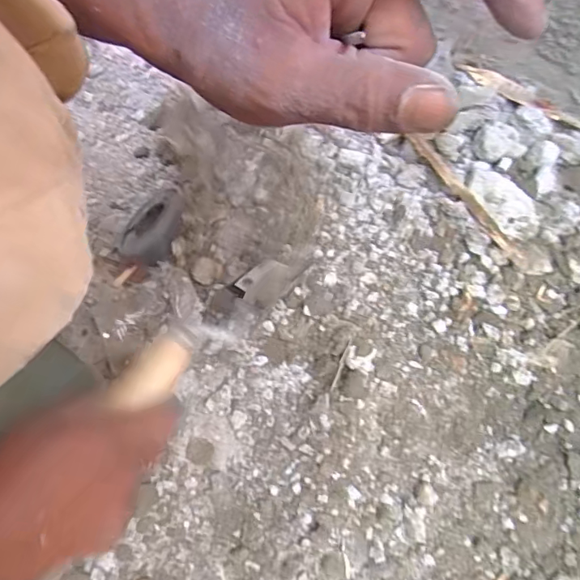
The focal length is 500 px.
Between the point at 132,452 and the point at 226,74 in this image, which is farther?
the point at 132,452

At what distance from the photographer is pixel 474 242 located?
1.680 ft

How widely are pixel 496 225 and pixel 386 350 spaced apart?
0.175 meters

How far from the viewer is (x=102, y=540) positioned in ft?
0.943

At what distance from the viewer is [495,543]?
0.426 metres

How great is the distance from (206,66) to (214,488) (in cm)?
36.7

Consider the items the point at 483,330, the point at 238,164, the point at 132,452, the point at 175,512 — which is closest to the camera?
the point at 132,452

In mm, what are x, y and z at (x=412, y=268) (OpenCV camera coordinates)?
(126, -22, 518)

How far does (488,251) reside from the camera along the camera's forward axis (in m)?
0.508

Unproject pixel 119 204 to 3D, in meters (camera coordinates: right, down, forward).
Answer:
(-0.186, -0.093, 0.550)

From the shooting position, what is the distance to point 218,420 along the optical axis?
469mm

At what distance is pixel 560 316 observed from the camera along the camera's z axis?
493mm

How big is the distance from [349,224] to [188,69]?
34.3 centimetres

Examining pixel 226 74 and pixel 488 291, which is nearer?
pixel 226 74

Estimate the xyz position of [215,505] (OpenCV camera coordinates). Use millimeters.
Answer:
(-66, 189, 441)

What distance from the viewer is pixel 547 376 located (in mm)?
472

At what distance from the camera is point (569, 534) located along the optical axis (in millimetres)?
424

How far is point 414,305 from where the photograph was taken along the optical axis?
503 mm

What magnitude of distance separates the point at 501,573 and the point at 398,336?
0.214m

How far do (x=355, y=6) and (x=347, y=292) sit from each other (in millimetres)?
344

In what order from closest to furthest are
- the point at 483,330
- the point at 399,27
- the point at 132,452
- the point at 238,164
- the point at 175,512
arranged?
the point at 399,27, the point at 132,452, the point at 175,512, the point at 483,330, the point at 238,164

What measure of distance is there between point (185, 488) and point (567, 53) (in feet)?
1.889
